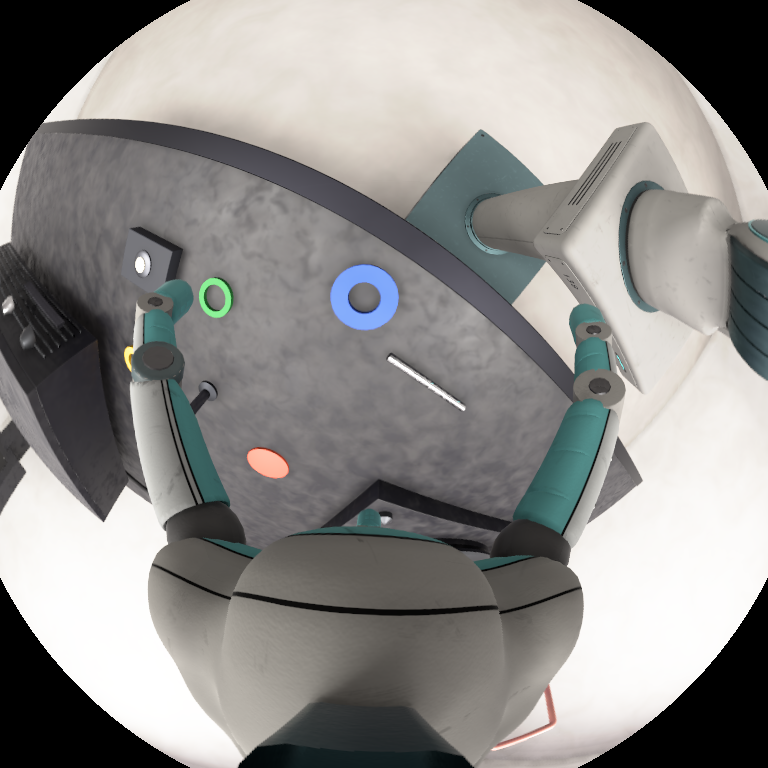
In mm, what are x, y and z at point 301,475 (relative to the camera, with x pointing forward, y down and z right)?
(547, 209, -189)

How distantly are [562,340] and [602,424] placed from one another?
1464 mm

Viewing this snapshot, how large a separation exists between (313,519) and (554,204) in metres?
0.911

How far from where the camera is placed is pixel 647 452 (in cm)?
146.9

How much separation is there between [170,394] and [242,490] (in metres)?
0.696

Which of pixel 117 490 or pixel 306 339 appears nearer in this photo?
pixel 306 339

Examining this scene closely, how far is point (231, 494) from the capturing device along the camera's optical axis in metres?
0.623

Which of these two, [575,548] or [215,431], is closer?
[215,431]

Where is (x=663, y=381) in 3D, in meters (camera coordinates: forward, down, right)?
(1.305, -0.022, 2.431)

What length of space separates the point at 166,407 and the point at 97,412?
710mm

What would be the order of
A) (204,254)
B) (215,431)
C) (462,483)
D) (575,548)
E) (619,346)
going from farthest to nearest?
(575,548) > (462,483) > (215,431) > (204,254) > (619,346)

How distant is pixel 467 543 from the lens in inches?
24.49

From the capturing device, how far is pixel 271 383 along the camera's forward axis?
0.414 metres

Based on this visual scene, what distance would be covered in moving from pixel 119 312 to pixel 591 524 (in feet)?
10.693

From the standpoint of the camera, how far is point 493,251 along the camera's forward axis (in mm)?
702

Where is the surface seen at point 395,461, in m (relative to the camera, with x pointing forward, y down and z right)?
(0.513, 0.158, 0.023)

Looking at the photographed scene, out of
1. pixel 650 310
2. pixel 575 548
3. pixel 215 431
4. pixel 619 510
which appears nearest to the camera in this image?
pixel 650 310

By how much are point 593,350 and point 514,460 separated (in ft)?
1.707

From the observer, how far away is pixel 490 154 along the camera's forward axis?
52.9 cm

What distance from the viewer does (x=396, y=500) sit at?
0.523 m

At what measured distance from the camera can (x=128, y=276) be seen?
0.264 metres

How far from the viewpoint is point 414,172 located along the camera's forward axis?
2.610 ft

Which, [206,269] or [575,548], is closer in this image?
[206,269]
